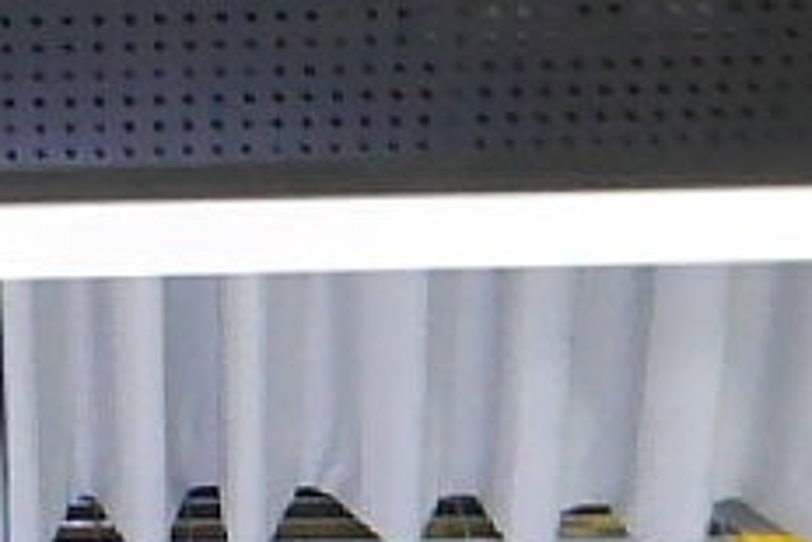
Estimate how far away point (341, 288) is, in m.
1.82
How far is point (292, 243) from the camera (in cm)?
93.0
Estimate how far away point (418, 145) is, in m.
0.94
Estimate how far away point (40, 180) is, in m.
0.94
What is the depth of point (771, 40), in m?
0.92
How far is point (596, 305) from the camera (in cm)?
184.0
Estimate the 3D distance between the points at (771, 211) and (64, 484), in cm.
112.6
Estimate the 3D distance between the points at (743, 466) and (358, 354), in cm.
49.7
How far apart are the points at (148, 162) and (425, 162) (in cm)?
15.2
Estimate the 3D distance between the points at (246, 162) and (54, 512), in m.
1.03
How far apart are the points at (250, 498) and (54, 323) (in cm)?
28.3
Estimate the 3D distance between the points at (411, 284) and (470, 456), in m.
0.29
